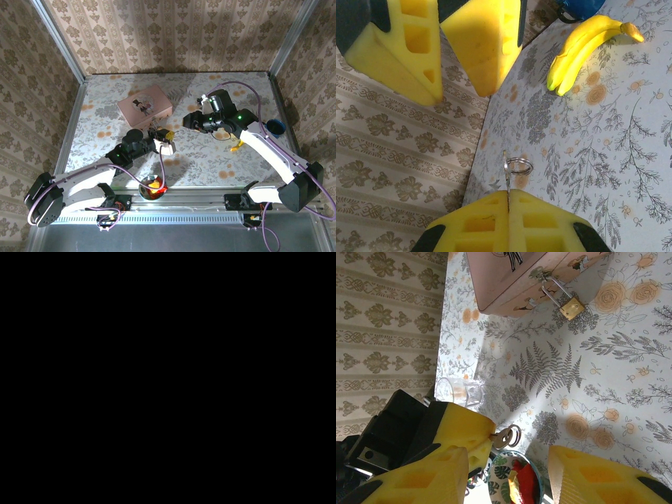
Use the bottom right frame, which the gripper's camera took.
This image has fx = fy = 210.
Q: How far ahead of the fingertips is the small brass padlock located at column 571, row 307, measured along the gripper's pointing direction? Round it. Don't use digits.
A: twenty-five centimetres
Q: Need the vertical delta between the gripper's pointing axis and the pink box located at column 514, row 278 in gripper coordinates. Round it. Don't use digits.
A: eight centimetres up
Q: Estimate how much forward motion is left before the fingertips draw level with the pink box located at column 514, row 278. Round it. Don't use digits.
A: twenty-six centimetres
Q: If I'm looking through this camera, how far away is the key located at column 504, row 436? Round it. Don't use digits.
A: thirteen centimetres
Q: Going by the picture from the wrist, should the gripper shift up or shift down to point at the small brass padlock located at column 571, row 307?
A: up
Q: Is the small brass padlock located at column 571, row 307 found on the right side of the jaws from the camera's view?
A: yes
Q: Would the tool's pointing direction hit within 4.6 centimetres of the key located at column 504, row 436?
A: yes
